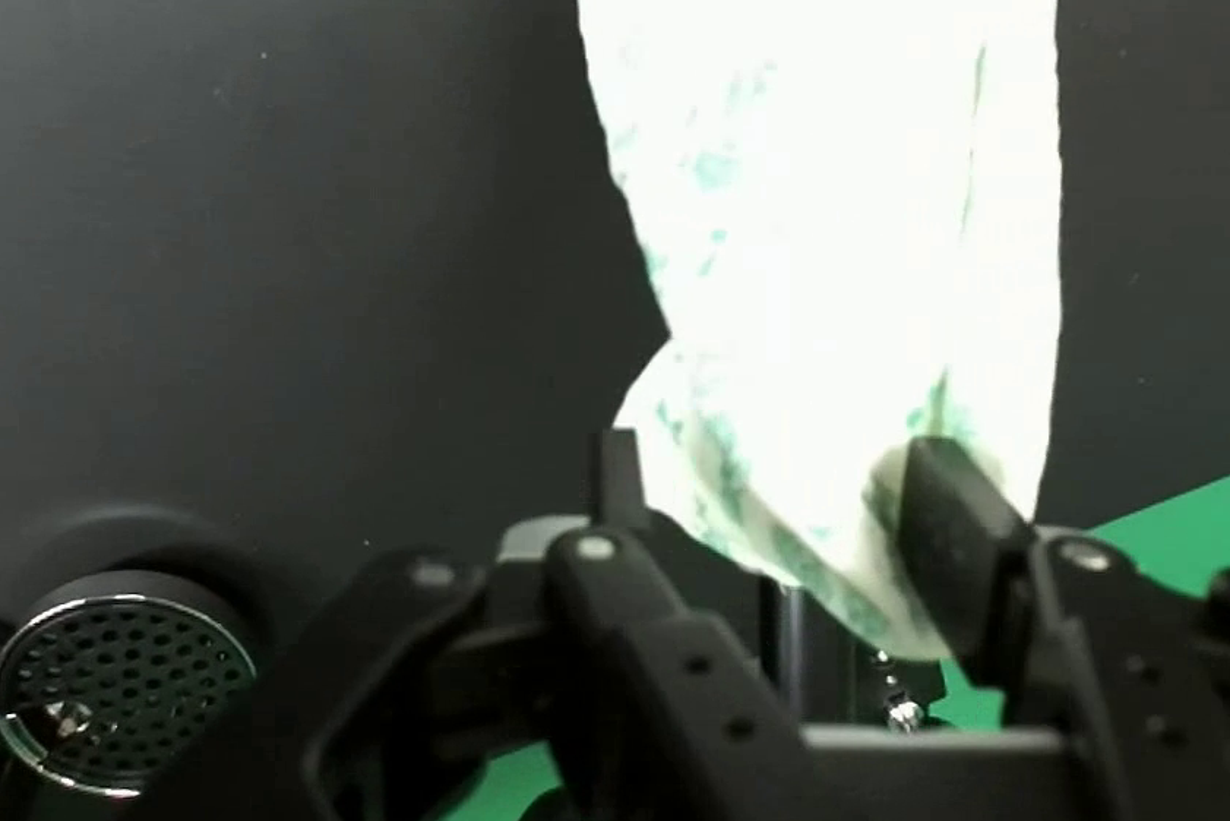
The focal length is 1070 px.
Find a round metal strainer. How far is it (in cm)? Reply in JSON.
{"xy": [127, 662], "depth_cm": 37.8}
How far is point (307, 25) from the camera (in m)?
0.332
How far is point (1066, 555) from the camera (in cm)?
12.5
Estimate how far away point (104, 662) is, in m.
0.377
